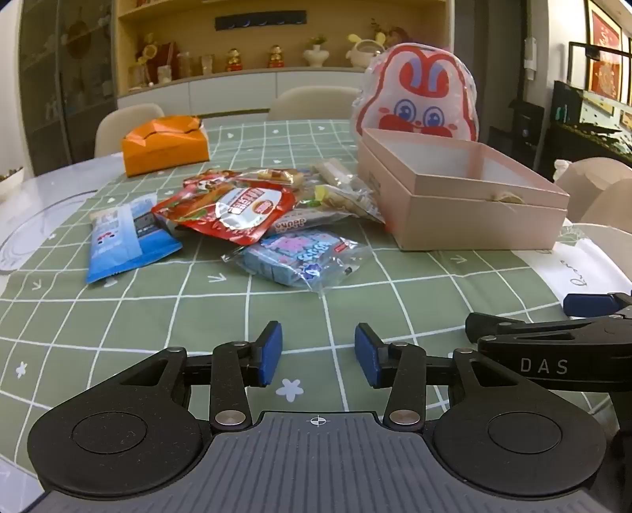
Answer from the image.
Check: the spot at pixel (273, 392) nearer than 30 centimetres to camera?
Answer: Yes
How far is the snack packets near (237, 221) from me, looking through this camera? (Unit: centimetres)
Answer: About 23.3 centimetres
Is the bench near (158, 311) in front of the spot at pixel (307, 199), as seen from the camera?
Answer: Yes
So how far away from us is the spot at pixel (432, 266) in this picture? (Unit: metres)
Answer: About 0.226 metres
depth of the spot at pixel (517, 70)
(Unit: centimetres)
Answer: About 206.6 centimetres
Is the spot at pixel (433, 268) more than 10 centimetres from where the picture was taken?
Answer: Yes
